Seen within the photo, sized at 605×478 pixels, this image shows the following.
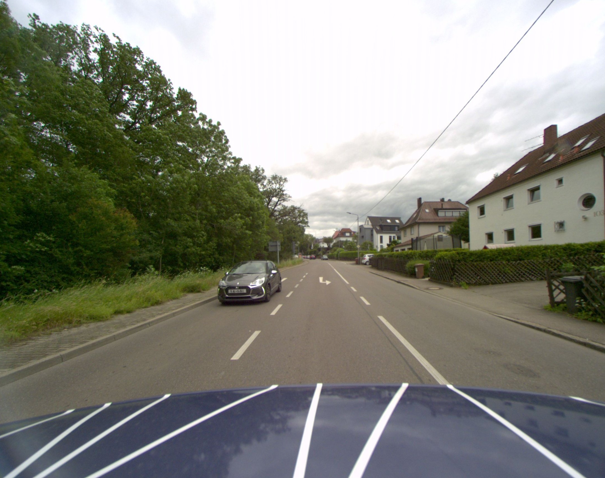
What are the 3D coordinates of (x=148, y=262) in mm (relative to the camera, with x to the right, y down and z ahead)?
(-9808, 1575, 16962)

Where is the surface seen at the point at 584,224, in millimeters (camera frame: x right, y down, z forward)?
(17166, -901, 14300)

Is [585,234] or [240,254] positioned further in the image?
[240,254]

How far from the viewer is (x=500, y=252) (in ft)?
35.8

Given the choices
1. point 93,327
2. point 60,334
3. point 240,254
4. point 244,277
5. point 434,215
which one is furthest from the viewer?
point 434,215

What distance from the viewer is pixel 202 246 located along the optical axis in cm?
2144

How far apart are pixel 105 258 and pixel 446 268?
15952mm

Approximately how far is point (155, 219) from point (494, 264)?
21077mm

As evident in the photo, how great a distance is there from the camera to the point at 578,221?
14682 mm

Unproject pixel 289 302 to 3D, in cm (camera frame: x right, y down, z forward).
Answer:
(-44, 237, 934)

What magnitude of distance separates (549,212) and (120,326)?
961 inches

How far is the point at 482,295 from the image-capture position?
30.3 ft

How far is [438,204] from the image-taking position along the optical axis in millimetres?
44323

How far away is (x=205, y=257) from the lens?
2282 centimetres

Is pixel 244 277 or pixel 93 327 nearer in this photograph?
pixel 93 327

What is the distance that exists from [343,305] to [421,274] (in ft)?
28.9

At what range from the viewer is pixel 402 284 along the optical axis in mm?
13384

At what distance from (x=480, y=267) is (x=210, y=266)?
22.7 meters

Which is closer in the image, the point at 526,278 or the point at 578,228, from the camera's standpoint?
the point at 526,278

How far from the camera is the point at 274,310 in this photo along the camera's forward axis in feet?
26.0

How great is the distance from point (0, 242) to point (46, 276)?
2.03 metres

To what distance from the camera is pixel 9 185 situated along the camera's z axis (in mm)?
11190

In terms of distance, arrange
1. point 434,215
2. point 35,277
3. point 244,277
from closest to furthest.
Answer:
point 244,277 → point 35,277 → point 434,215
